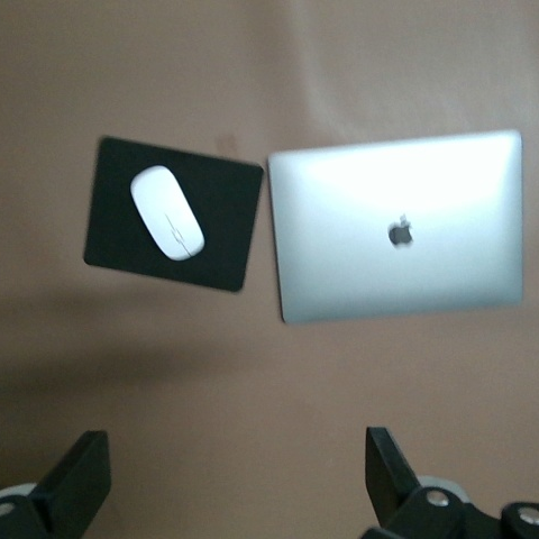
Q: To center the laptop at (399, 225) on the gripper's axis, what sideways and vertical motion is required, in cm? Tell me briefly.
A: Shift 17.1 centimetres right and 9.0 centimetres up.
Q: Along the direction of approach, how far does the laptop at (399, 225) lie ahead of the tips, in cm? Tell me briefly.
A: 37.7 centimetres ahead.
